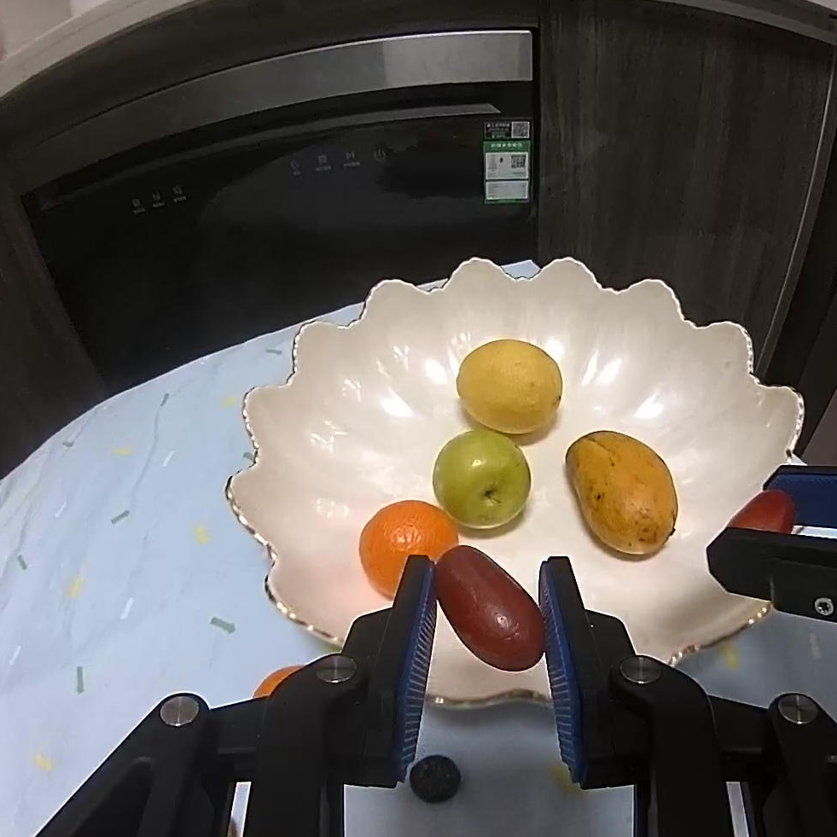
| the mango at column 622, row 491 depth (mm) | 239 |
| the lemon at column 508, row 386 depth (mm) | 279 |
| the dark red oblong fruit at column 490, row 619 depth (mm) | 106 |
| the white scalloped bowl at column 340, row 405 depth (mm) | 299 |
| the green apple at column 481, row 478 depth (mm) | 243 |
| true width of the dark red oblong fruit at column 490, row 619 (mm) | 18 |
